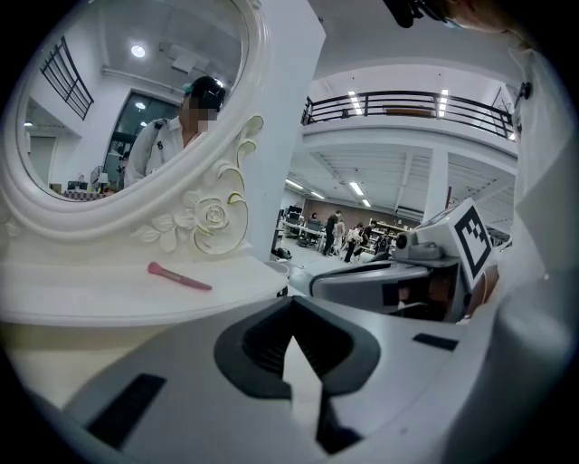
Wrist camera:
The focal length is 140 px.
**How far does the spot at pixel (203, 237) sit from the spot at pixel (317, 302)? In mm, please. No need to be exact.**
235 mm

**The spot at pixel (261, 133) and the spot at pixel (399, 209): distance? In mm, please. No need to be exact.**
5126 mm

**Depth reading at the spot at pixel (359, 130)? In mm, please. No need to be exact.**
1769 mm

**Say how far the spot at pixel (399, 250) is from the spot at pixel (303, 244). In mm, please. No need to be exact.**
4586 mm

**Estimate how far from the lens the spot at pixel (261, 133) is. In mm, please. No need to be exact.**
299 mm

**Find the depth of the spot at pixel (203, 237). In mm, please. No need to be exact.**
233 mm

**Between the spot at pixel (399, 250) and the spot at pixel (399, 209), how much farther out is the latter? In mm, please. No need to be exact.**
3662 mm

